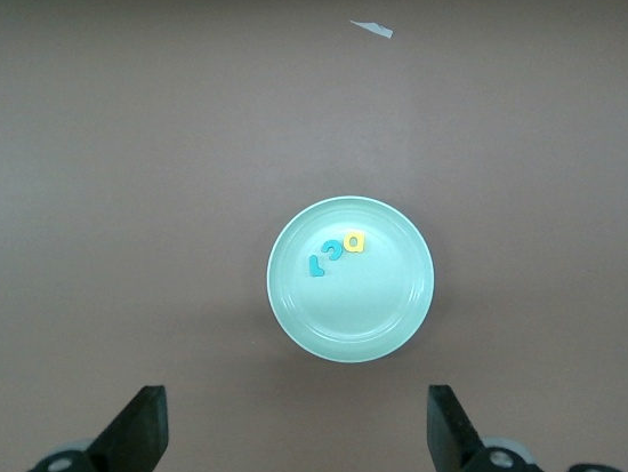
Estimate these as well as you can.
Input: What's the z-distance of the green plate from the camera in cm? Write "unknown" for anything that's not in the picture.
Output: 53.9 cm.
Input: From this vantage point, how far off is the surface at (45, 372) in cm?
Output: 57.5 cm.
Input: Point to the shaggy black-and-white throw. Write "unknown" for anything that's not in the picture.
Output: unknown
